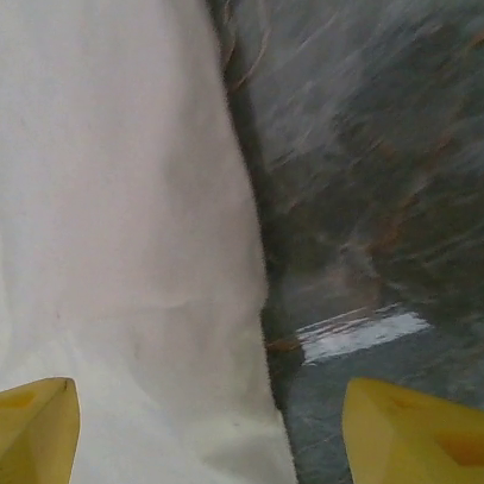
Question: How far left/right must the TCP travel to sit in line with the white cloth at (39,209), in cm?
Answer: Left by 5.7 cm

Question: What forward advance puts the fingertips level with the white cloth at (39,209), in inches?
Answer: 2.8 in

